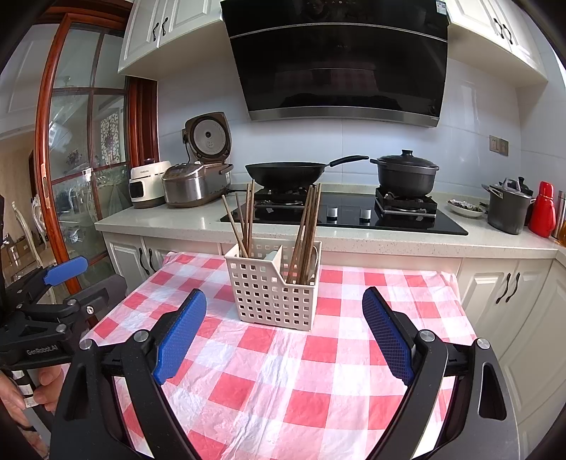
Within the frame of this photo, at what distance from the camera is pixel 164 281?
53.0cm

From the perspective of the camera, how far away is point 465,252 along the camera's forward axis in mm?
449

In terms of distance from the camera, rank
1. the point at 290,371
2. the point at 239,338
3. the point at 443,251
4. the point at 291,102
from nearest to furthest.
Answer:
the point at 290,371
the point at 239,338
the point at 443,251
the point at 291,102

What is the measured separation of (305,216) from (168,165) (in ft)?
3.209

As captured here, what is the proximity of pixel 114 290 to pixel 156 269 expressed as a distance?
0.798 metres

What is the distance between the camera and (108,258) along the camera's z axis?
3.339ft

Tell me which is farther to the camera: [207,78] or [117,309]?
[207,78]

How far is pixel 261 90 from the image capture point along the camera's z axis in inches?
32.10

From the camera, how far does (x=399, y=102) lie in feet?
2.361

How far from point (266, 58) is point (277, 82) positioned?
0.126m

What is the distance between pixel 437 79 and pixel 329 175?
732 mm

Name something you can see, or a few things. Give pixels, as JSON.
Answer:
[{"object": "glass door", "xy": [81, 177]}]

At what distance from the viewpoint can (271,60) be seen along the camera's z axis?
693mm

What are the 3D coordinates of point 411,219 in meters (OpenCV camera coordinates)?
(0.416, -0.047, 0.628)

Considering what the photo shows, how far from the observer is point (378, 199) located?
813 millimetres

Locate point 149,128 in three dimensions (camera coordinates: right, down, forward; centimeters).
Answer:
(-89.8, -70.2, 112.4)

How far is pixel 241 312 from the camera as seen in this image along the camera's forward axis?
15.26 inches

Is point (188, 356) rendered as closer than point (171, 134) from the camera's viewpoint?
Yes
